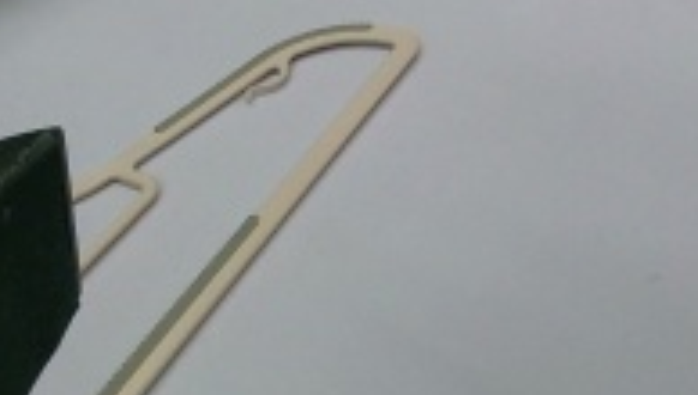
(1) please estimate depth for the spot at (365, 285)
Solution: roughly 27.8 cm
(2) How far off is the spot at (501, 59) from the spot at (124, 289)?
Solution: roughly 19.4 cm
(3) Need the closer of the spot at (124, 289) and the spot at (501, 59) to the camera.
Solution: the spot at (124, 289)
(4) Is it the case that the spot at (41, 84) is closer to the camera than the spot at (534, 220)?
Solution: no
